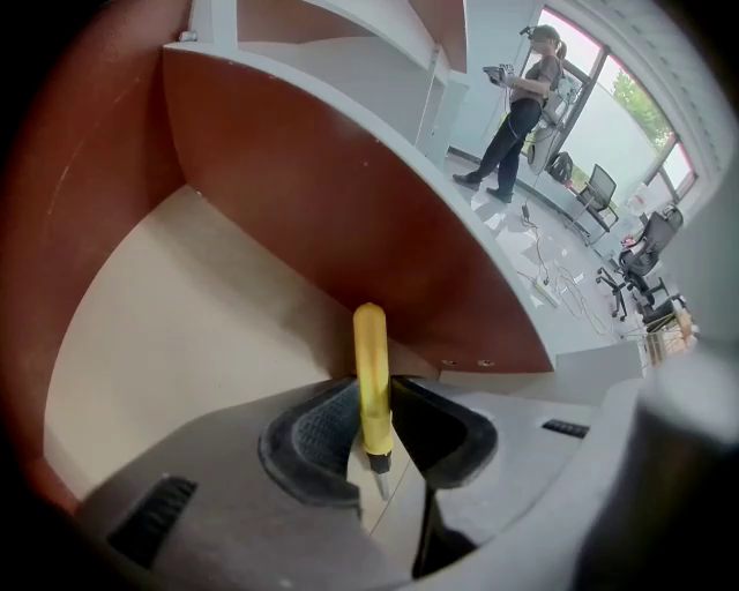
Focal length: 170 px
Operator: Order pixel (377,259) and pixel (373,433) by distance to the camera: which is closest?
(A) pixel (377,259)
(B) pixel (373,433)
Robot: (A)
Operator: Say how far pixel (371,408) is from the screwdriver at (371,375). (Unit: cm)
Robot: 2.2 cm
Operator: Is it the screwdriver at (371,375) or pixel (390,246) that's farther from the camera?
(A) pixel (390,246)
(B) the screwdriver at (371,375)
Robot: (B)
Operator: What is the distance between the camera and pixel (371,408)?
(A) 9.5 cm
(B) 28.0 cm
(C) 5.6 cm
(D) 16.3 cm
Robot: (A)
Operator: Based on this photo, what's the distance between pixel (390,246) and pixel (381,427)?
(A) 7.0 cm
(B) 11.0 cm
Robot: (B)
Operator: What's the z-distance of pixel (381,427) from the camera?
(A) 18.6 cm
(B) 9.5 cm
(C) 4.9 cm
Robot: (B)
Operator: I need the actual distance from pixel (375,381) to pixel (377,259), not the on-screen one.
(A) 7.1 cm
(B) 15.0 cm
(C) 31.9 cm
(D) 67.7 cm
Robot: (A)
